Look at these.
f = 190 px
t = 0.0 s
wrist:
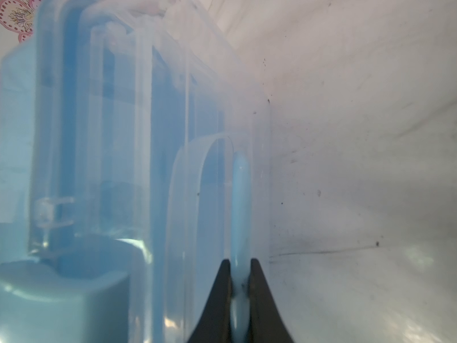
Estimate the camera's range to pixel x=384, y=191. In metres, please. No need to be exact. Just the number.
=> 0.10
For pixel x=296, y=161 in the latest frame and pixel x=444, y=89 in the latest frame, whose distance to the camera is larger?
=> pixel x=296, y=161 in the latest frame
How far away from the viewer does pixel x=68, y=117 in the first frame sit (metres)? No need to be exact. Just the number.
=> 0.09
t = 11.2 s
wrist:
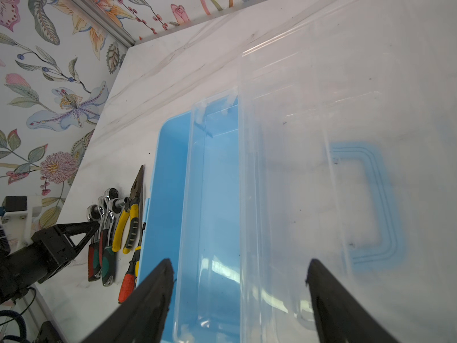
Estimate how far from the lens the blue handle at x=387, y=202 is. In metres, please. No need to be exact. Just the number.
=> 0.19
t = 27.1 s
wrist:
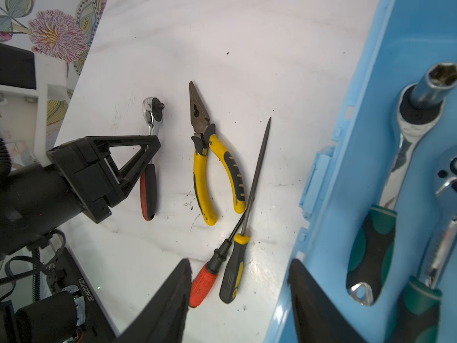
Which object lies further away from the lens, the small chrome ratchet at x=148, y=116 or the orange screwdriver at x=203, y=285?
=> small chrome ratchet
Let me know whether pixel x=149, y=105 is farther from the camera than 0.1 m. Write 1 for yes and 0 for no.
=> 1
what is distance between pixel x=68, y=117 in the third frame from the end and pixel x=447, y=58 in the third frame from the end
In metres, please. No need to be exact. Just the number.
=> 0.17
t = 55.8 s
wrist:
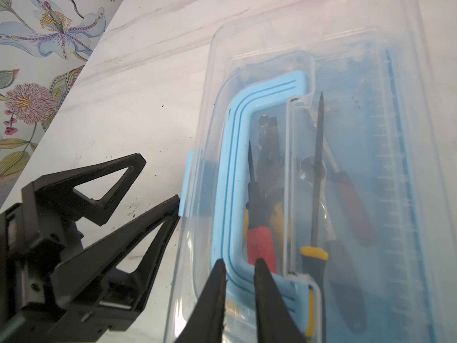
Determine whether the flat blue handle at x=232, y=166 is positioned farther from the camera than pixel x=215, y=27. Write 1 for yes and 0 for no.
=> 0
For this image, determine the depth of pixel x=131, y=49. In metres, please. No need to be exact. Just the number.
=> 0.43
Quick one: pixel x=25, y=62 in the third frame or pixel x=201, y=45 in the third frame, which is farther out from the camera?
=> pixel x=201, y=45 in the third frame
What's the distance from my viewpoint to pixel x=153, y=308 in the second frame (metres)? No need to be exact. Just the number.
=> 0.08
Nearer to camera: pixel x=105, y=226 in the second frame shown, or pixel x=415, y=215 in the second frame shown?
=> pixel x=415, y=215 in the second frame shown
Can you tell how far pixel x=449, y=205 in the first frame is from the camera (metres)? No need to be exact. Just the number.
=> 0.08
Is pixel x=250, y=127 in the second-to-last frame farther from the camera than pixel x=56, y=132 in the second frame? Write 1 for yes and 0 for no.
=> 0
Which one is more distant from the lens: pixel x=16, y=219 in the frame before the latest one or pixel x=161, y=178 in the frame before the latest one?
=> pixel x=161, y=178 in the frame before the latest one
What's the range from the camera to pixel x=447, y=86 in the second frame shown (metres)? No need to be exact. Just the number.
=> 0.19
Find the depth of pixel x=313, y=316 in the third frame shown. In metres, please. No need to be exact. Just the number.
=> 0.07
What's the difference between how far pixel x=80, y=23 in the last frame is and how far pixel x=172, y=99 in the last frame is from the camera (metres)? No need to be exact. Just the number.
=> 0.16
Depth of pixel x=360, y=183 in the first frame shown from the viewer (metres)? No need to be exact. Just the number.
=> 0.11
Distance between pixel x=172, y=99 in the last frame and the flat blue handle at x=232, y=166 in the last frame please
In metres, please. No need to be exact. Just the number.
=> 0.27
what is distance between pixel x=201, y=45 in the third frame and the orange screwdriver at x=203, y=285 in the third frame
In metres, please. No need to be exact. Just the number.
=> 0.26
